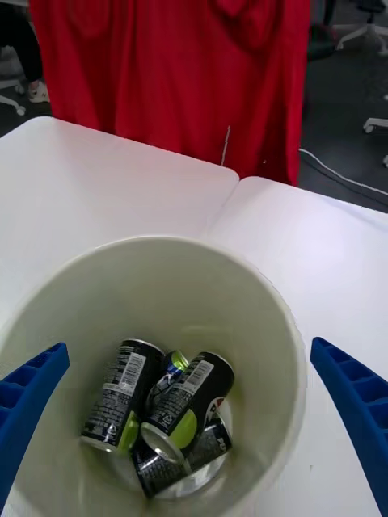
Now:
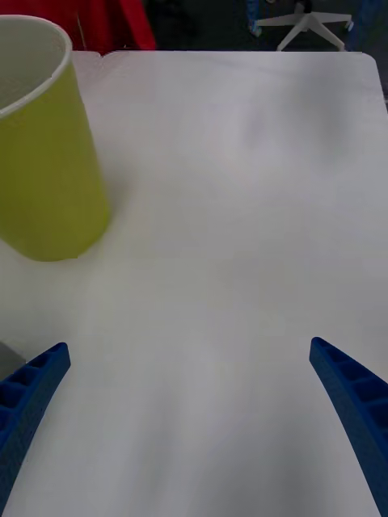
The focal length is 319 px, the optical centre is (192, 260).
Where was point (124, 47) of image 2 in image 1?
[265, 170]
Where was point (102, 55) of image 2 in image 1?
[240, 178]
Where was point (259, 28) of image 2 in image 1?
[371, 126]
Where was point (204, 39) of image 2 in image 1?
[310, 123]
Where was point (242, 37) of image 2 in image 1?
[350, 129]
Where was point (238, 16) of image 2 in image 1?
[350, 108]
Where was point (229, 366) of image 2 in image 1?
out of view
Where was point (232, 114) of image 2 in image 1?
out of view
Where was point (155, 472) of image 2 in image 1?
out of view
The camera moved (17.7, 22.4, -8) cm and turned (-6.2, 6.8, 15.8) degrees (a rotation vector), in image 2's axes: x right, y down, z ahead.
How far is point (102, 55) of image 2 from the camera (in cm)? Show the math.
In image 1: (240, 178)
Lens distortion: small
Corrected for the turn = (240, 178) rotated by (6.2, -6.8, -15.8) degrees = (174, 136)
Parallax in y = 136 - 55 = 81 px
Pixels from centre = 136 - 260 = -124 px
Depth = (focal length × move down - pixels from centre × move ahead) / parallax = (319 × 22.4 - (-124) × (-8)) / 81 = (7145.6 - 992) / 81 = 6153.6 / 81 = 76.0 cm
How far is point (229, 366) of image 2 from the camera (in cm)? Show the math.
In image 1: out of view, so can't triangulate
Depth by eye ≈ 35.5 cm
